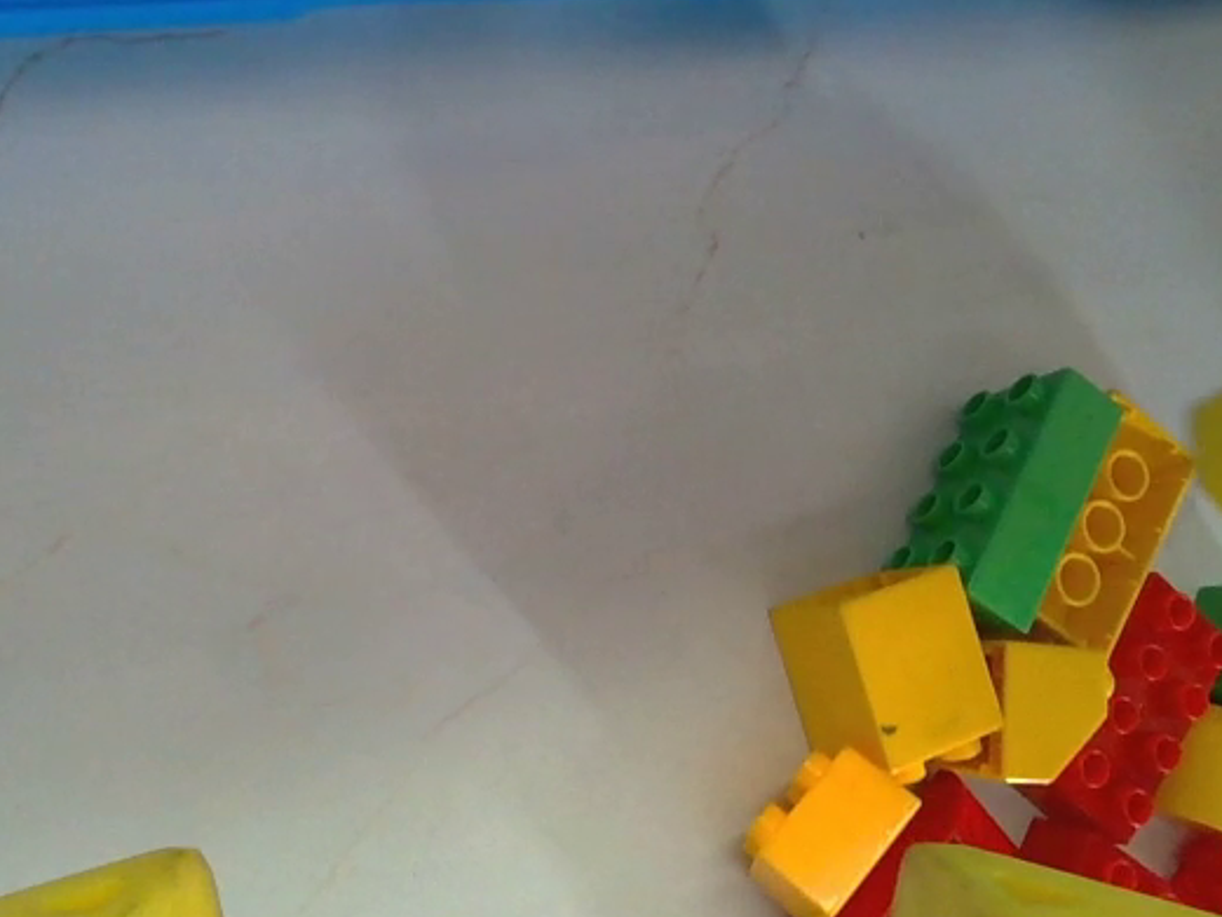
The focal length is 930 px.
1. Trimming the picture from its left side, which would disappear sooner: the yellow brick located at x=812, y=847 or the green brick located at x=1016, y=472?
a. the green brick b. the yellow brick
b
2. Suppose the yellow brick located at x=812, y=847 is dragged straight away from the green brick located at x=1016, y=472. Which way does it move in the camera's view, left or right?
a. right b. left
b
